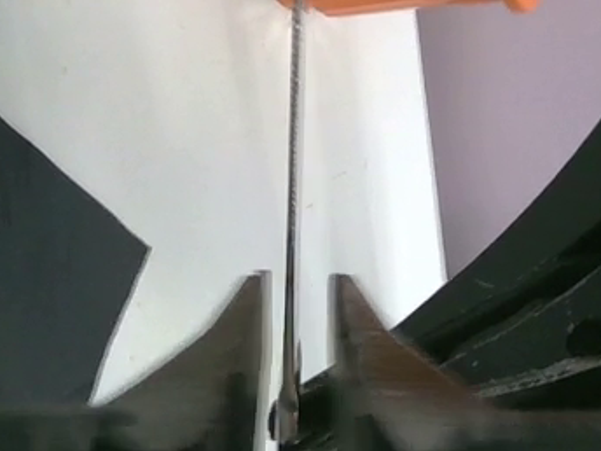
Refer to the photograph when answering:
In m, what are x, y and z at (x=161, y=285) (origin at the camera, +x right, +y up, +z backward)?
(-0.078, -0.034, -0.383)

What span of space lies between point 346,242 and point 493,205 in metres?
0.300

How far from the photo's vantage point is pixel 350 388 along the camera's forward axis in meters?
0.087

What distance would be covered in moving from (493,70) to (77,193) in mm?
560

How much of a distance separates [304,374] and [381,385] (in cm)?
44.2

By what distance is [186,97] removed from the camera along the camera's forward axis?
0.400 meters

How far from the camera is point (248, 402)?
8.8cm

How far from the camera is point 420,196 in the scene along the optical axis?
2.381 feet

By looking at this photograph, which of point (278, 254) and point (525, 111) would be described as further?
point (525, 111)

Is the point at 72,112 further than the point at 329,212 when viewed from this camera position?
No

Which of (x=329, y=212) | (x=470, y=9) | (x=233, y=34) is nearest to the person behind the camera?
(x=233, y=34)

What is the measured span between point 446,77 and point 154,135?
493 mm

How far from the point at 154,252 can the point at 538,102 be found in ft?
1.723

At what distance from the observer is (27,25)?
307 mm

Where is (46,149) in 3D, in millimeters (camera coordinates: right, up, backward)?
(-118, 35, -317)

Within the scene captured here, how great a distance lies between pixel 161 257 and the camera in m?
0.383

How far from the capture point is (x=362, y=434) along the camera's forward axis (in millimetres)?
67

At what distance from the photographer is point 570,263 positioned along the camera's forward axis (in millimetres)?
152

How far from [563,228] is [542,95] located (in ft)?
2.100

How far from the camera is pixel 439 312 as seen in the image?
16.6 cm

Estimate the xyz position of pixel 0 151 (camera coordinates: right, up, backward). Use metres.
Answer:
(-0.130, 0.032, -0.296)

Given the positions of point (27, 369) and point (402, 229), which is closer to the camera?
point (27, 369)

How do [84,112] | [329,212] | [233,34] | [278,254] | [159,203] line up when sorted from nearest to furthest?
[84,112]
[159,203]
[233,34]
[278,254]
[329,212]
